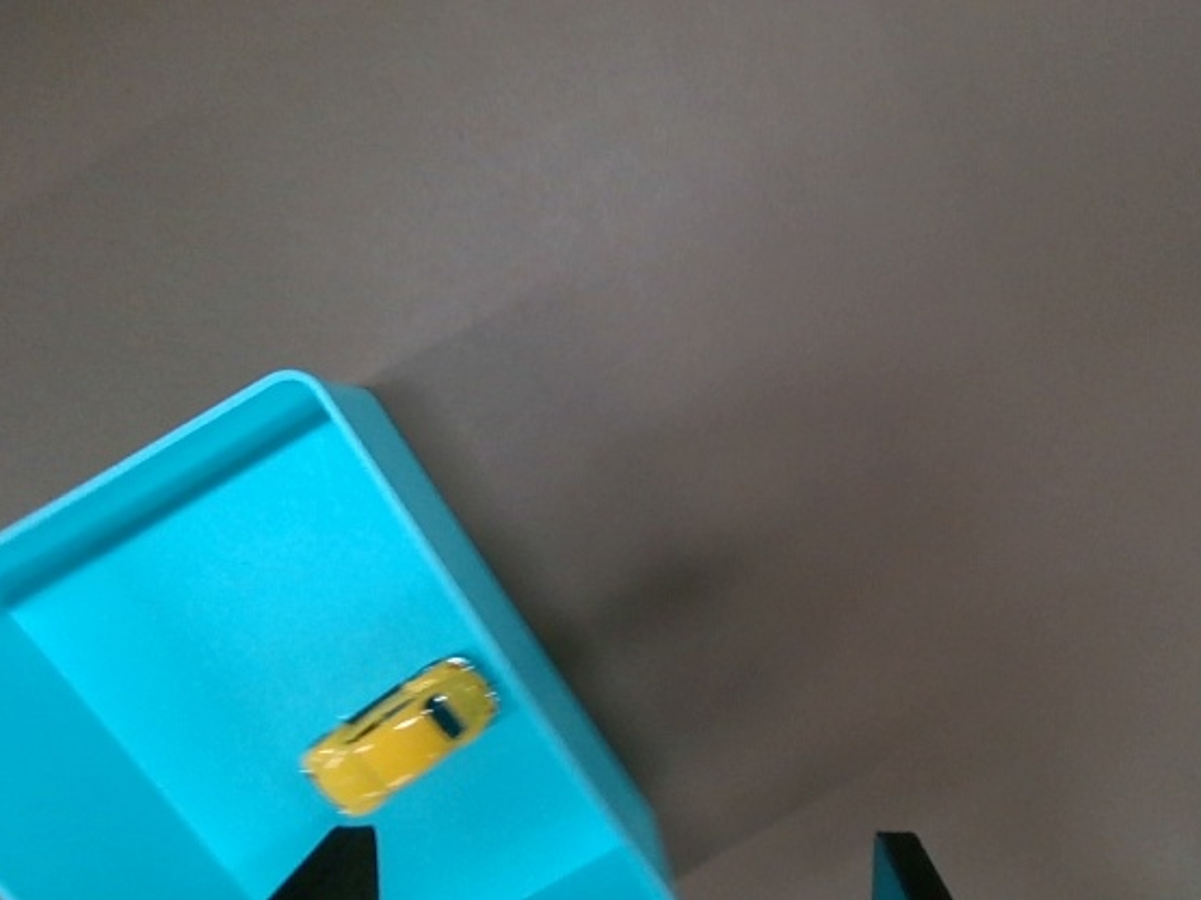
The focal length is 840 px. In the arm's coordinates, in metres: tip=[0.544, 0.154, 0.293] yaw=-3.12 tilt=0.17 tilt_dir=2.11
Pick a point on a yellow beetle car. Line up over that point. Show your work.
Yellow beetle car: at (442, 708)
Going straight down, the gripper lands at: (614, 516)
Error right in the picture ≈ -0.089 m
Error up in the picture ≈ -0.084 m
Picture right, in the arm's axes = (cos(yaw), sin(yaw)) = (cos(-3.12), sin(-3.12)) = (-1.000, -0.022)
Picture up, in the arm's axes = (-sin(yaw), cos(yaw)) = (0.022, -1.000)
Move = error right * picture right + error up * picture up = -0.089 * (-1.000, -0.022) + (-0.084) * (0.022, -1.000) = (0.087, 0.086) m
Target = tip + move = (0.544, 0.154) + (0.087, 0.086) = (0.631, 0.240) m
Distance to move = sqrt(0.087^2 + 0.086^2) = 0.122 m
Lined up before moving (within 0.02 m)? 0.122 >= 0.02, so no
